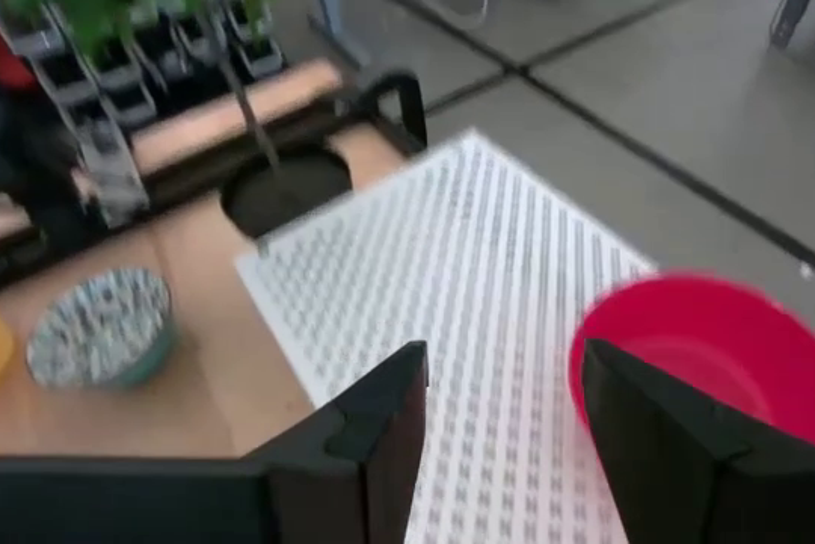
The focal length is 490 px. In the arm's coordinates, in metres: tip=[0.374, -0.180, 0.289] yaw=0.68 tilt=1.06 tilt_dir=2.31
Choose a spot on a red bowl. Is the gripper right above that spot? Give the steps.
Red bowl: at (695, 324)
Where the gripper would land: (509, 527)
Error right in the image ≈ 0.105 m
Error up in the image ≈ 0.090 m
Image right, in the arm's axes = (cos(yaw), sin(yaw)) = (cos(0.68), sin(0.68)) = (0.778, 0.629)
Image up, in the arm's axes = (-sin(yaw), cos(yaw)) = (-0.629, 0.778)
Move = error right * image right + error up * image up = 0.105 * (0.778, 0.629) + 0.090 * (-0.629, 0.778) = (0.025, 0.136) m
Target = tip + move = (0.374, -0.180) + (0.025, 0.136) = (0.399, -0.044) m
Distance to move = sqrt(0.025^2 + 0.136^2) = 0.138 m
Lined up (within 0.02 m)? 0.138 >= 0.02, so no
